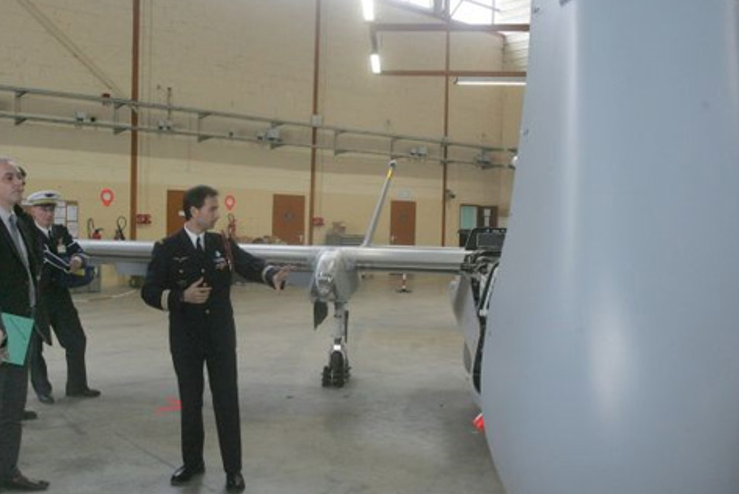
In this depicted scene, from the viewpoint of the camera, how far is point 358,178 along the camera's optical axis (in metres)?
17.9

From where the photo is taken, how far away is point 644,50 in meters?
1.87

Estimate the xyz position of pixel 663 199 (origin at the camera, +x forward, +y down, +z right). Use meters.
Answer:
(1.80, -0.12, 0.72)

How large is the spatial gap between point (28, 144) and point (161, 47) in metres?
3.40

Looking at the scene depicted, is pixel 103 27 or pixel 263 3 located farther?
pixel 263 3

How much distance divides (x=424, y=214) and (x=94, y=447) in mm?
15644

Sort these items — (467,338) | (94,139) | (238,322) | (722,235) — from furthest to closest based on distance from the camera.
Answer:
1. (94,139)
2. (238,322)
3. (467,338)
4. (722,235)

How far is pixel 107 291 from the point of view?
13373 mm

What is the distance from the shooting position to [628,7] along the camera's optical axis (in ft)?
6.20

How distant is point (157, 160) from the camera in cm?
1400

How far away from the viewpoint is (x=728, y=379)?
175 cm

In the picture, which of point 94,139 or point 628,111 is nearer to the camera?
point 628,111

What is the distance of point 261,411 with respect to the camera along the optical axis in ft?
18.7

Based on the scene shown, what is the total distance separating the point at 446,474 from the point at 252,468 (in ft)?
4.01

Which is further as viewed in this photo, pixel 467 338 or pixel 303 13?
pixel 303 13

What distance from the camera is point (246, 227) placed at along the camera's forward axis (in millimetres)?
15507

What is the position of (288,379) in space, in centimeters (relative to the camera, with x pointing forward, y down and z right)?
(691, 132, -81)

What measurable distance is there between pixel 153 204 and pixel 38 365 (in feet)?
28.2

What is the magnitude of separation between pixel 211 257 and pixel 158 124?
10751 millimetres

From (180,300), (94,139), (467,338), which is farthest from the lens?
(94,139)

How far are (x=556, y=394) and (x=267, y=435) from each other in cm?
363

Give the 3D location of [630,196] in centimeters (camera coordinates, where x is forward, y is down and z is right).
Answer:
(179, -12, 64)

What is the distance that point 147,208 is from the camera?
13851 millimetres
